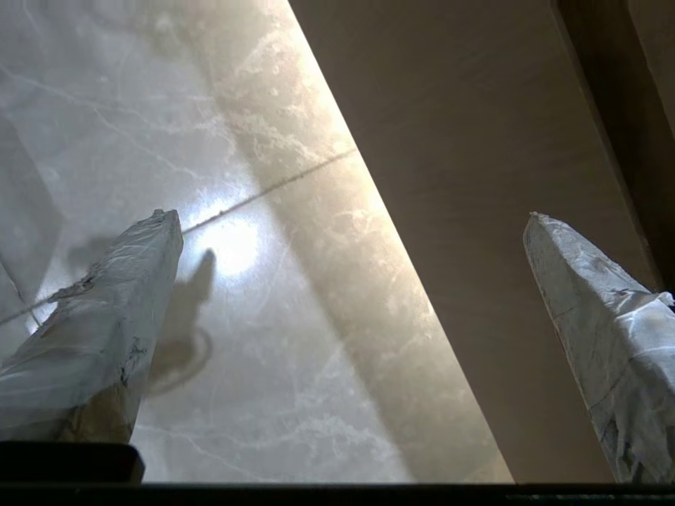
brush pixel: Brush not visible.
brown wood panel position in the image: 485,210
